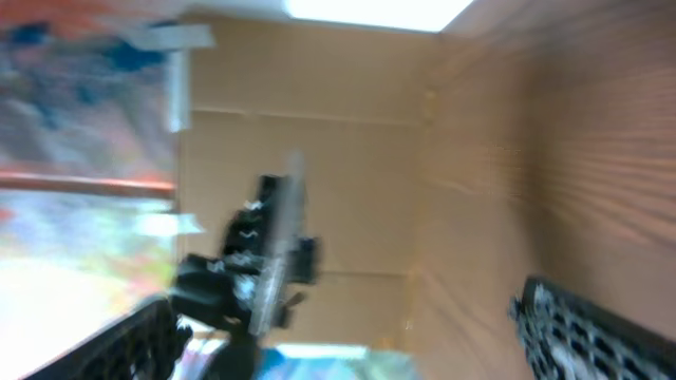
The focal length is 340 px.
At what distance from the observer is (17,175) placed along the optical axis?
0.810 metres

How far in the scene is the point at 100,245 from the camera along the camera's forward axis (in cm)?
84.8

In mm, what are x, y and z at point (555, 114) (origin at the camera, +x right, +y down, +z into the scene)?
(251, -84, 388)

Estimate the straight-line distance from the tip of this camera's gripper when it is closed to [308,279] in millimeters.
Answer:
256

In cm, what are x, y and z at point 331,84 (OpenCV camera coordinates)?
(-0.9, -24.3, 80.5)

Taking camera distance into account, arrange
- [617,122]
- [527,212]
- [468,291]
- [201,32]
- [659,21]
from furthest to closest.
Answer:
[201,32]
[468,291]
[527,212]
[617,122]
[659,21]

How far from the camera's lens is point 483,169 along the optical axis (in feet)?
1.798

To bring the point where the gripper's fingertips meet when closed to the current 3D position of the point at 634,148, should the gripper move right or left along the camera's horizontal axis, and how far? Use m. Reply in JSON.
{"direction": "right", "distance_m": 0.256}

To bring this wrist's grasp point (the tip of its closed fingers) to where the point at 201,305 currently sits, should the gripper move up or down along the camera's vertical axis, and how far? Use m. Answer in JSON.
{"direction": "down", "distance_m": 0.093}

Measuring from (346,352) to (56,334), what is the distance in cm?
76.2

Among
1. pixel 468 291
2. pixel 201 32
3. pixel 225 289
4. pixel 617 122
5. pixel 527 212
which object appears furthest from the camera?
pixel 201 32

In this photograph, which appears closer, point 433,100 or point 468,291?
point 468,291

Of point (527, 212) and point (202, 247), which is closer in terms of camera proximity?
point (527, 212)

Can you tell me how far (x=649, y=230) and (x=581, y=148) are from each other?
0.105 metres

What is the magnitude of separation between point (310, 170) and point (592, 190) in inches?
23.23

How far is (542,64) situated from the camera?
0.417 metres

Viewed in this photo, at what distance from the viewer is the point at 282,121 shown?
2.662 ft

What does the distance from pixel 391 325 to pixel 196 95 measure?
2.469ft

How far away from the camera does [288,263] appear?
0.325m

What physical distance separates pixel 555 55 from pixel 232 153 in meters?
0.658

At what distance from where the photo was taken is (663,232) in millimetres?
261

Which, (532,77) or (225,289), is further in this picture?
(532,77)

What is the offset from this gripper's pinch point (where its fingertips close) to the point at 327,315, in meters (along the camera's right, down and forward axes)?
(-0.018, 0.295, 0.795)

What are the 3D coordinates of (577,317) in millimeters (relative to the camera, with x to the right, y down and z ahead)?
(51, 27, 71)

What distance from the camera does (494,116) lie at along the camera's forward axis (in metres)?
0.521

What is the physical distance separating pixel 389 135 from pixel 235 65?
39.6cm

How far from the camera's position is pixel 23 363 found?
0.893 meters
